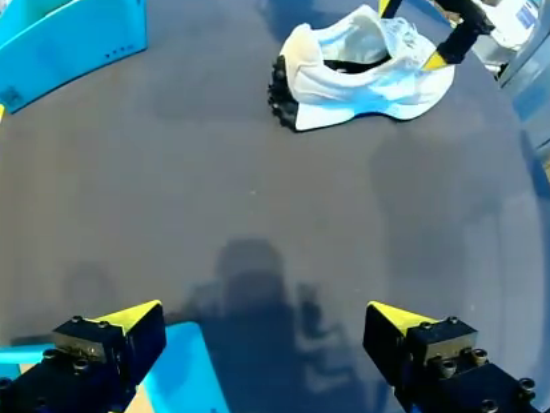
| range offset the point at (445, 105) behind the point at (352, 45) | 6.3 centimeters |
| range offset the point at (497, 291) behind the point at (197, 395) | 11.0 centimeters |
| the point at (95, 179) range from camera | 30.5 centimeters |
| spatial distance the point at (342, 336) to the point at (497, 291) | 24.0 centimeters |
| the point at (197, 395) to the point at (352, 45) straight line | 40.6 centimeters |
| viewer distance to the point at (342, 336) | 27.1 centimeters |
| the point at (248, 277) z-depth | 28.4 centimeters |
